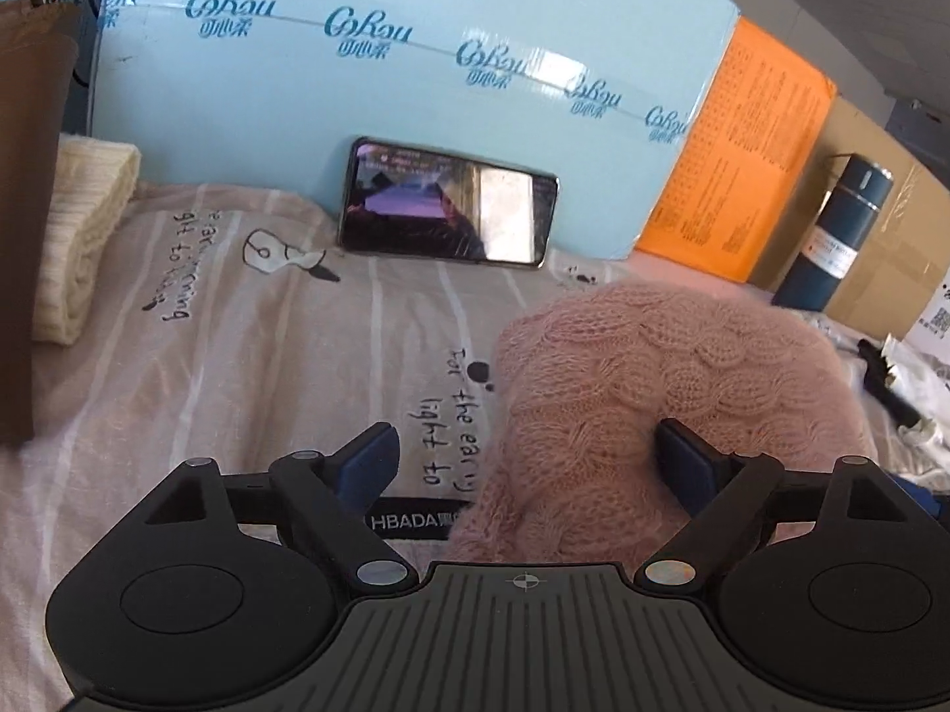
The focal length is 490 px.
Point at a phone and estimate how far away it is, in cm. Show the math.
Location: (411, 200)
Opposite edges: (439, 259), (457, 155)
Apparent size = √((457 - 439)² + (259 - 155)²) = 106 px
Actual size ≈ 7.3 cm
Depth = focal length × actual size / apparent size = 490 × 7.3 / 106 = 33.7 cm
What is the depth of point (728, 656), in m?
0.043
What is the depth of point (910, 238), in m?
0.580
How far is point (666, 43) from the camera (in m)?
0.345
